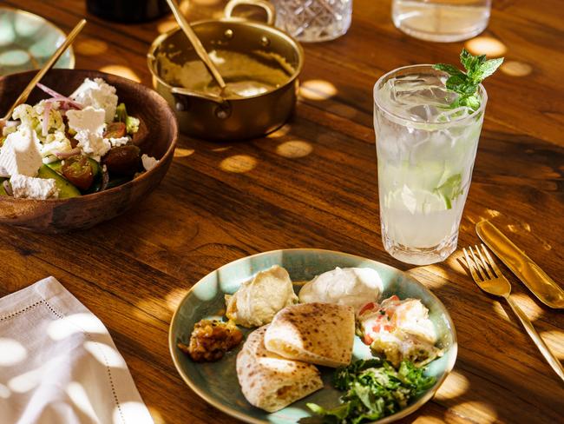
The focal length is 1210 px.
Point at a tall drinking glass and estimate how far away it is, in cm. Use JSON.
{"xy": [423, 162], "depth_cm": 90.3}
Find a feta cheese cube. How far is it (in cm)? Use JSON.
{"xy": [34, 188], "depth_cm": 93.6}
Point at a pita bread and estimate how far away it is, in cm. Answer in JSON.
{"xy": [313, 334], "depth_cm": 84.0}
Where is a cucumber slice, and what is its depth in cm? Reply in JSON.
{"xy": [59, 182], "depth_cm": 95.4}
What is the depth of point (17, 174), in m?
0.944
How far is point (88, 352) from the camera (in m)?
0.871
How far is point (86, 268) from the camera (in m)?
0.964
